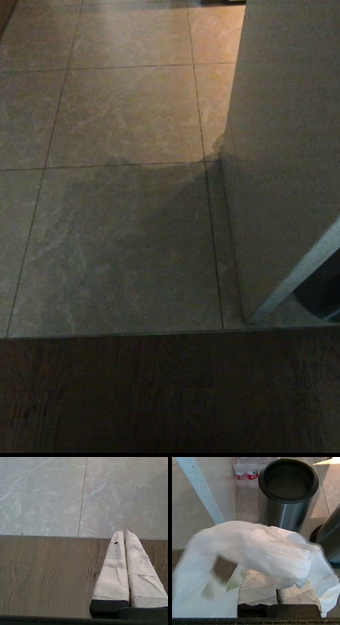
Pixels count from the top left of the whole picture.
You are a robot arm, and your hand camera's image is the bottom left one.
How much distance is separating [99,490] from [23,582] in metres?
0.599

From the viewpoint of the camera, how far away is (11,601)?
2.321 ft

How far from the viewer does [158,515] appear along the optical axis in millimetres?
740

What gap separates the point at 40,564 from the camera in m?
0.743

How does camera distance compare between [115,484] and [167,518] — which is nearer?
[167,518]

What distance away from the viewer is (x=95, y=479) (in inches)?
34.48

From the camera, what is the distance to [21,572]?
74.6 cm

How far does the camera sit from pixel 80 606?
653 mm

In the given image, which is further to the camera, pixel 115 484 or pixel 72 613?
pixel 115 484

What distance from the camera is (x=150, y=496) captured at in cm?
78.7

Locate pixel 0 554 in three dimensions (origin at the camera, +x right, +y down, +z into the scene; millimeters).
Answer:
(-393, 65, 794)

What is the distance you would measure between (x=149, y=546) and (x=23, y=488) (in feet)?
2.487

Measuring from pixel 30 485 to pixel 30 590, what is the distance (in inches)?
22.66

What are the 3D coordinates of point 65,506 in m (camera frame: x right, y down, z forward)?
(-0.094, -0.181, 0.836)

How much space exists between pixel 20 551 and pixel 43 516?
204 mm

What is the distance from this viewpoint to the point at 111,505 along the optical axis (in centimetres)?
80.1

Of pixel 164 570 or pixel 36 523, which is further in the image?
pixel 36 523

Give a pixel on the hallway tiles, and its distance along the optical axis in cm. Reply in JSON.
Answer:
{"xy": [123, 496], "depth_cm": 80.9}
